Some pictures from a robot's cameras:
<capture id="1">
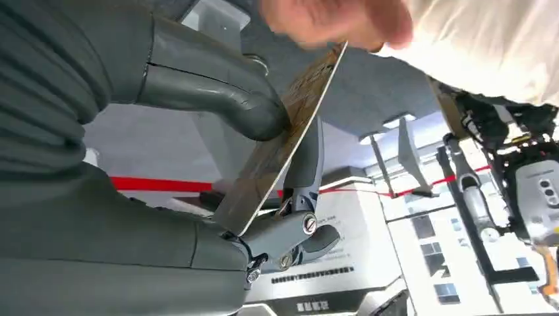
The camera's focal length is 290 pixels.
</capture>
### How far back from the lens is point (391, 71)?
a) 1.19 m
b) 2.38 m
b) 2.38 m

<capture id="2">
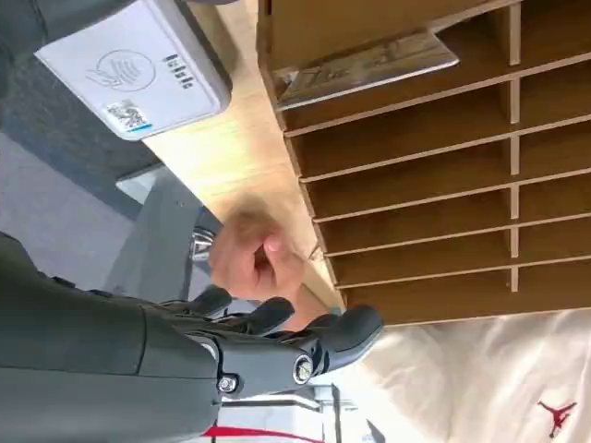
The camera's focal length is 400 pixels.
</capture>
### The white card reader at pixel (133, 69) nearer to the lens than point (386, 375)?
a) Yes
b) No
a) Yes

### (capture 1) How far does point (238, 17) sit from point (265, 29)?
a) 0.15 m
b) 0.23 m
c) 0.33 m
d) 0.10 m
b) 0.23 m

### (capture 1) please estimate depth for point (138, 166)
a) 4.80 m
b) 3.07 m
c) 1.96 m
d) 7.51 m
b) 3.07 m

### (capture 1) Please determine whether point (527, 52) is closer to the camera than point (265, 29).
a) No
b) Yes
b) Yes

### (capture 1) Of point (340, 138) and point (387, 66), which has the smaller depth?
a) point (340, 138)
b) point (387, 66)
b) point (387, 66)

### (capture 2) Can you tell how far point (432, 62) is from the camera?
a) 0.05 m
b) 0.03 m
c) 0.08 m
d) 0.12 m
d) 0.12 m

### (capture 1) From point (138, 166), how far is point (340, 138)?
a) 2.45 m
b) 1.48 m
a) 2.45 m

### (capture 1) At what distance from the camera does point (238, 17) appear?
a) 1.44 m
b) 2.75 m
a) 1.44 m

